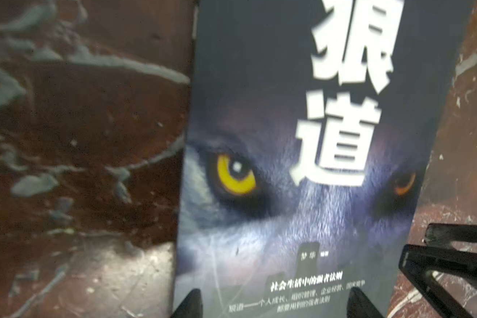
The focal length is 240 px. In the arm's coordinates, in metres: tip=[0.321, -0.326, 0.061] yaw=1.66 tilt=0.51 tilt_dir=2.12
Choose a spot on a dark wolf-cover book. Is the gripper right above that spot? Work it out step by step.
Dark wolf-cover book: pixel (331, 27)
Where the gripper would land: (248, 256)
Offset right in the image ≈ 0.041 m
Offset up in the image ≈ 0.100 m
Image right, in the arm's axes = (cos(yaw), sin(yaw)) = (cos(1.66), sin(1.66)) = (-0.089, 0.996)
Image up, in the arm's axes = (-sin(yaw), cos(yaw)) = (-0.996, -0.089)
Move = offset right · image right + offset up · image up = 0.041 · (-0.089, 0.996) + 0.100 · (-0.996, -0.089) = (-0.103, 0.032) m
Target = tip + move = (0.321, -0.326) + (-0.103, 0.032) = (0.218, -0.294) m
Length of the move = √((-0.103)² + 0.032²) = 0.108 m
Lined up (within 0.02 m)? 0.108 ≥ 0.02, so no
